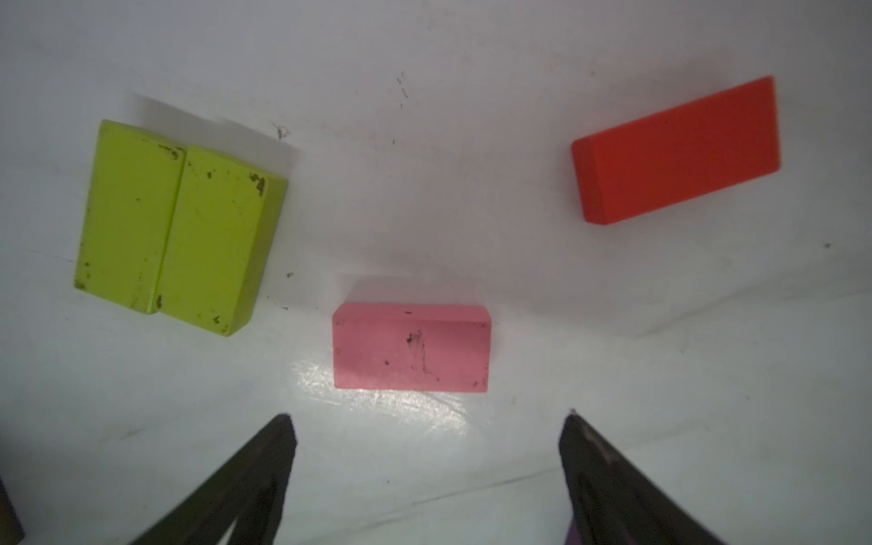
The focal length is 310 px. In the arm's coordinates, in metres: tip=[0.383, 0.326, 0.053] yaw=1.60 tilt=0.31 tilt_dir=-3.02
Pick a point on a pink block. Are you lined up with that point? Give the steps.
Pink block: pixel (401, 347)
Where the gripper would land: (424, 385)
Offset right in the image: about -0.009 m
Offset up in the image: about 0.015 m
Image right, in the arm's axes = (cos(yaw), sin(yaw)) = (cos(1.60), sin(1.60)) = (-0.029, 1.000)
Image up, in the arm's axes = (-sin(yaw), cos(yaw)) = (-1.000, -0.029)
Move = offset right * image right + offset up * image up = -0.009 * (-0.029, 1.000) + 0.015 * (-1.000, -0.029) = (-0.015, -0.009) m
New position = tip + move = (0.383, 0.326) + (-0.015, -0.009) = (0.368, 0.317) m
Distance to move = sqrt((-0.015)^2 + (-0.009)^2) = 0.017 m
Lined up (within 0.02 m)? 0.017 < 0.02, so yes
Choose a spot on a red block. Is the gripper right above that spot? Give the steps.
Red block: pixel (704, 146)
Where the gripper would land: (424, 385)
Offset right in the image: about 0.094 m
Offset up in the image: about 0.083 m
Image right, in the arm's axes = (cos(yaw), sin(yaw)) = (cos(1.60), sin(1.60)) = (-0.029, 1.000)
Image up, in the arm's axes = (-sin(yaw), cos(yaw)) = (-1.000, -0.029)
Move = offset right * image right + offset up * image up = 0.094 * (-0.029, 1.000) + 0.083 * (-1.000, -0.029) = (-0.086, 0.092) m
New position = tip + move = (0.383, 0.326) + (-0.086, 0.092) = (0.297, 0.418) m
Distance to move = sqrt((-0.086)^2 + 0.092^2) = 0.126 m
Lined up (within 0.02 m)? 0.126 >= 0.02, so no
